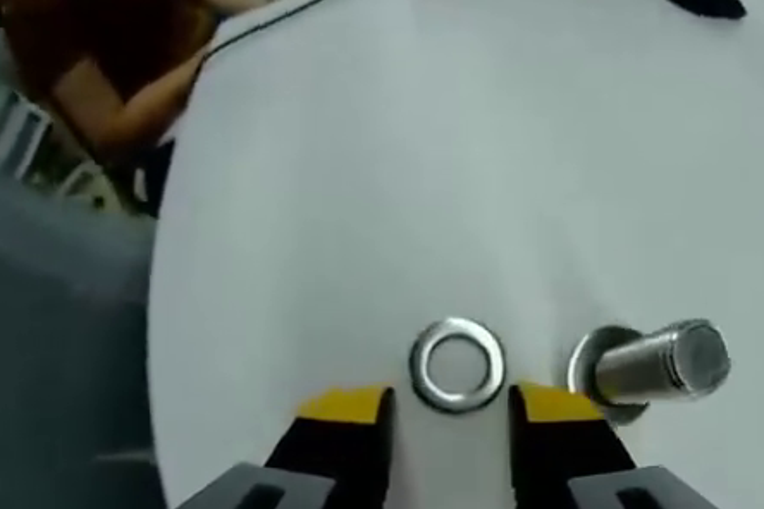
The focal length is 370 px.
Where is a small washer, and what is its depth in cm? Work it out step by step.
Location: (453, 327)
Edges: (410, 366), (505, 366)
Size in the image = 505 - 410 = 95 px
True size ~ 3.5 cm
Depth = focal length * true size / size in the image = 370 * 3.5 / 95 = 13.6 cm
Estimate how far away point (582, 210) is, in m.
0.152
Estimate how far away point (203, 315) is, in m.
0.143
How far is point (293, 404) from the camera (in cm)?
12.4
